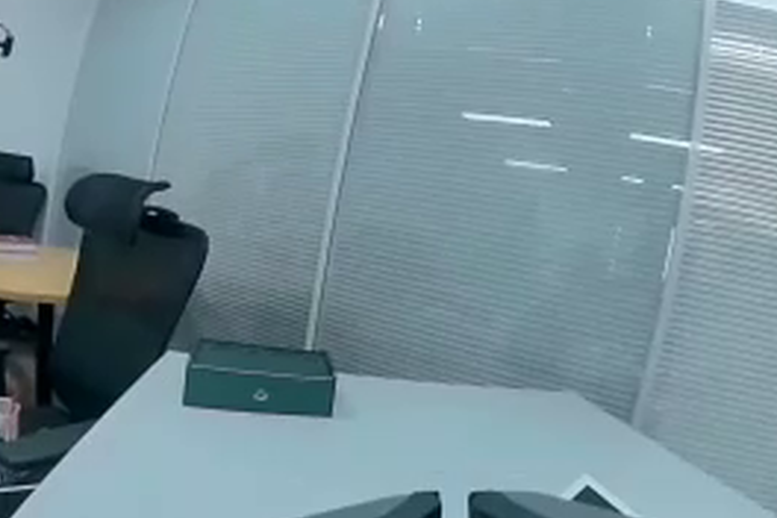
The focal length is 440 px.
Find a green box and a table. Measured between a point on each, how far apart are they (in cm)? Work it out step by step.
Green box: at (260, 381), depth ≈ 65.7 cm
Table: at (210, 487), depth ≈ 44.8 cm
Offset across the image ≈ 8.2 cm
Depth offset = 65.7 - 44.8 = 20.9 cm
Straight-line distance = sqrt(offset across the image^2 + depth offset^2) = sqrt(8.2^2 + 20.9^2) = 22.5 cm
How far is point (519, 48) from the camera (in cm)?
125.8
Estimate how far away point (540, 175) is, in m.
1.245
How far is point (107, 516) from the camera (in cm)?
34.4
